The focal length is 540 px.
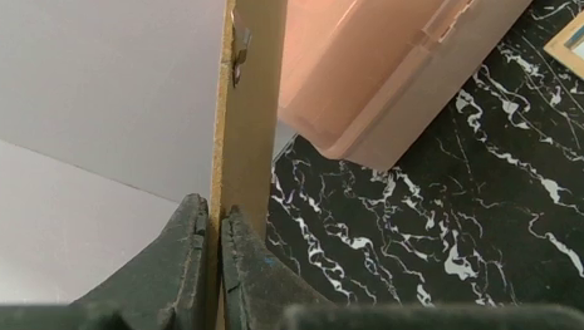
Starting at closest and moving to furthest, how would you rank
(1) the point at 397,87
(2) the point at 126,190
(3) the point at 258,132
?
1. (3) the point at 258,132
2. (1) the point at 397,87
3. (2) the point at 126,190

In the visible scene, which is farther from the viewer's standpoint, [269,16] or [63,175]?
[63,175]

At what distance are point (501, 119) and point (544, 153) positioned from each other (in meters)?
0.066

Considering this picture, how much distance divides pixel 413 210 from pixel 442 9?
24.0 cm

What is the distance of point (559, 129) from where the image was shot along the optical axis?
596 mm

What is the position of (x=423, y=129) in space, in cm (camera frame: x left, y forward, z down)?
(-16.3, 70.8, -4.5)

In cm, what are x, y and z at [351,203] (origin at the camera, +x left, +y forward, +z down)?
(-7.8, 76.1, 5.3)

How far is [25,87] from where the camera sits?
69.4 centimetres

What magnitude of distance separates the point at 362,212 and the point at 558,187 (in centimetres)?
24.0

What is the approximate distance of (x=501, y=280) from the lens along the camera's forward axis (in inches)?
23.09

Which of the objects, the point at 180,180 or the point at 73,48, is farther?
the point at 180,180

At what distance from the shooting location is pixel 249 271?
93 mm

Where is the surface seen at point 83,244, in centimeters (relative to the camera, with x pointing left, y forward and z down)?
(26.5, 66.7, 10.1)

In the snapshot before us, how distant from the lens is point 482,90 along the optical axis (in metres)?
0.674

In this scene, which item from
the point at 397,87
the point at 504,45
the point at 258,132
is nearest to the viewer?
the point at 258,132

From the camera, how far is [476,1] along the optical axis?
0.599 meters

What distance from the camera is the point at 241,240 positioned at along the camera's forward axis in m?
0.110

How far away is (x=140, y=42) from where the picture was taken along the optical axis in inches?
28.53

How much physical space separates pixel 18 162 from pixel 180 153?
0.819ft

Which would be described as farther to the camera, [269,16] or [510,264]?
[510,264]

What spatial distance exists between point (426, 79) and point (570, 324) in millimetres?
633

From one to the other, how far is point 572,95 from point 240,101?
550 mm

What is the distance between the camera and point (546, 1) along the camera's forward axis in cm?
65.3
